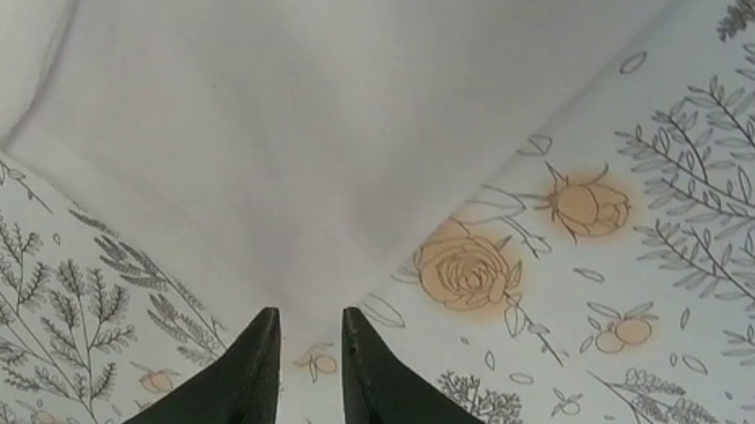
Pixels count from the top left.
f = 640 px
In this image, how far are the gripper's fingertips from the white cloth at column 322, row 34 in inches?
2.8

